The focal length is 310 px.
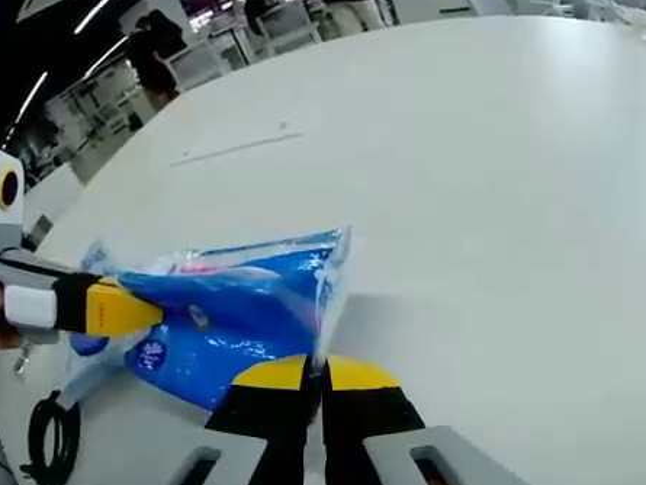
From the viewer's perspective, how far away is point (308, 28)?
88.04 inches

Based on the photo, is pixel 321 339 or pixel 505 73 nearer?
pixel 321 339

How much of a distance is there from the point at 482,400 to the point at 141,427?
0.23 m

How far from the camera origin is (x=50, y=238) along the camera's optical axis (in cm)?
54.6

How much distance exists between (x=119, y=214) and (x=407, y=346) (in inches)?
19.14

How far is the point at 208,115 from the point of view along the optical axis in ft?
2.02

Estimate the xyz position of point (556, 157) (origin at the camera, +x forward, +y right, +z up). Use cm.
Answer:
(21.2, 21.4, 7.2)

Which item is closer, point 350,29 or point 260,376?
point 260,376

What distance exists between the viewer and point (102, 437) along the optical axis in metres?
0.17

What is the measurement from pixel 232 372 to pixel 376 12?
8.726ft

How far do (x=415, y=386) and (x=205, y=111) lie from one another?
2.408 ft

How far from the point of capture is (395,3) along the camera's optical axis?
6.722ft

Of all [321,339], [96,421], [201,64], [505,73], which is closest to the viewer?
[321,339]

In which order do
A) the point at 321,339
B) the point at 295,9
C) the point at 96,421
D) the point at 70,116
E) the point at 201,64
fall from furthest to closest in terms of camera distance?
the point at 70,116 > the point at 201,64 > the point at 295,9 > the point at 96,421 > the point at 321,339

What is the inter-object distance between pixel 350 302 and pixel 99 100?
616.3 centimetres

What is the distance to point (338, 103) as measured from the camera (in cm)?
41.3

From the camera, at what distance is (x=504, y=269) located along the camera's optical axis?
0.17 m

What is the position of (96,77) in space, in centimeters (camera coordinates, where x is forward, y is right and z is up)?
(386.2, -413.8, 295.0)

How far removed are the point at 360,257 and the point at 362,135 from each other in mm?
173

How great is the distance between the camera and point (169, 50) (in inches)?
94.75

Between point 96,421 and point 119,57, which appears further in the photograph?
point 119,57

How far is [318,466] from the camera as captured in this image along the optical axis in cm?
13.2

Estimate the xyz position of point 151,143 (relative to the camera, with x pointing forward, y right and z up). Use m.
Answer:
(0.663, -0.434, 0.248)
